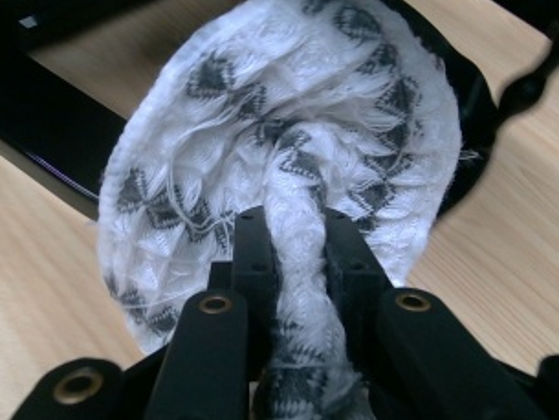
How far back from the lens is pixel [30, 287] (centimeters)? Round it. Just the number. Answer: 12
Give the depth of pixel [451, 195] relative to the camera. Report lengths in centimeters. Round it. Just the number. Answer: 20
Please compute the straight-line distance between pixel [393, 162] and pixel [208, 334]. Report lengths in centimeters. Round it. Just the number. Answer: 9
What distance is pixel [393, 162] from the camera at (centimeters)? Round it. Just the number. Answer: 13
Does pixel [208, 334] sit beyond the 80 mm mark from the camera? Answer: No.
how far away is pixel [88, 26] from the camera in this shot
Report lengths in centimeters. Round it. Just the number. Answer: 20
